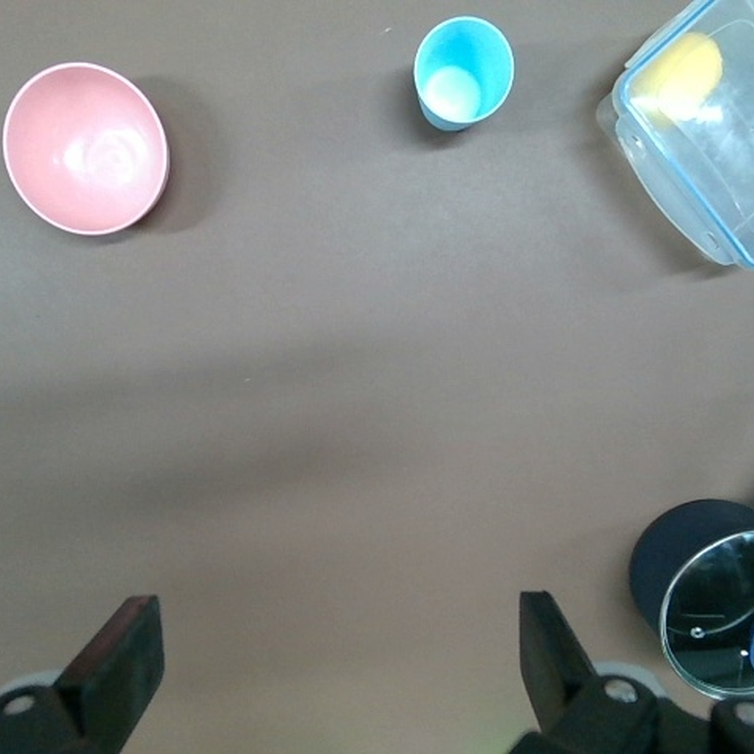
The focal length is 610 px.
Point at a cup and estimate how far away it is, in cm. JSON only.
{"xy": [465, 55], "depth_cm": 51.0}
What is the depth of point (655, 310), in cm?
57.2
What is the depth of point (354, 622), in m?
0.632
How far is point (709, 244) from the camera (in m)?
0.521
